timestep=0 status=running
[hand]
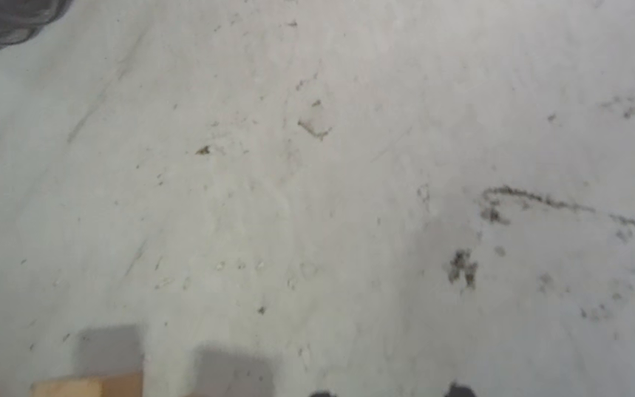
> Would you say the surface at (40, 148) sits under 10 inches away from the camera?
Yes.
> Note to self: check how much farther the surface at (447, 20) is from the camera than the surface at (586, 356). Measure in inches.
0.9 inches.
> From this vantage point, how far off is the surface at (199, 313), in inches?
5.9 inches.
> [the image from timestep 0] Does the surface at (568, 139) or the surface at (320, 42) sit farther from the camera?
The surface at (320, 42).
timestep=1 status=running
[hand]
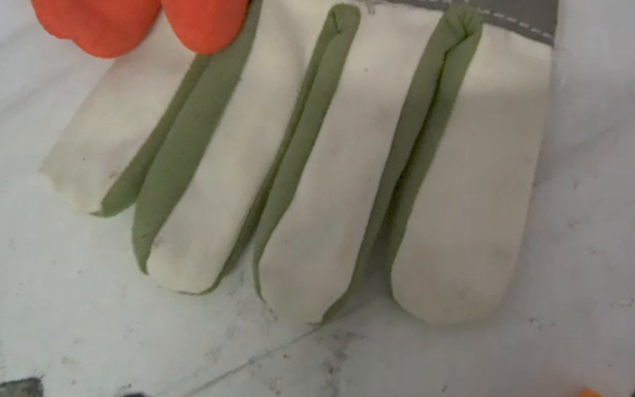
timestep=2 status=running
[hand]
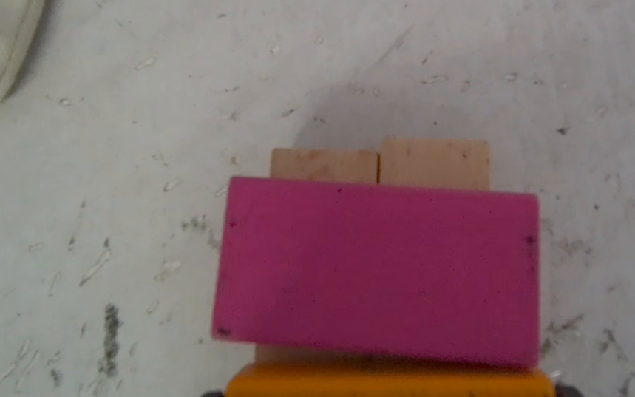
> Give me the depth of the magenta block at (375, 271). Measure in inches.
3.7 inches.
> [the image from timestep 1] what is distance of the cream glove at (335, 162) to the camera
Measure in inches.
5.4 inches.
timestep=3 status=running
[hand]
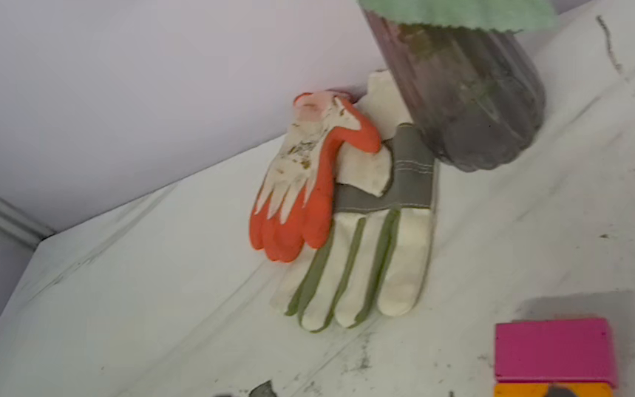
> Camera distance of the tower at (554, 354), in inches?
10.1 inches.
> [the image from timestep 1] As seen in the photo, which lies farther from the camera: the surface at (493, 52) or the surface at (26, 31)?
The surface at (26, 31).
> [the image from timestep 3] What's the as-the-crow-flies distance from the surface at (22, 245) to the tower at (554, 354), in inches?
33.0 inches.
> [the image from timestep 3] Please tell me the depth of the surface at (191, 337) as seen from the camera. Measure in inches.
19.6 inches.
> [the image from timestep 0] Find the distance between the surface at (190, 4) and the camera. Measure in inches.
6.7 inches.
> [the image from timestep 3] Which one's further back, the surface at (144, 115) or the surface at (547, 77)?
The surface at (144, 115).
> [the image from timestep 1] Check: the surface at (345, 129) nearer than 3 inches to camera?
No.
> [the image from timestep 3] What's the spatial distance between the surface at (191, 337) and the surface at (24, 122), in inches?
14.8 inches.
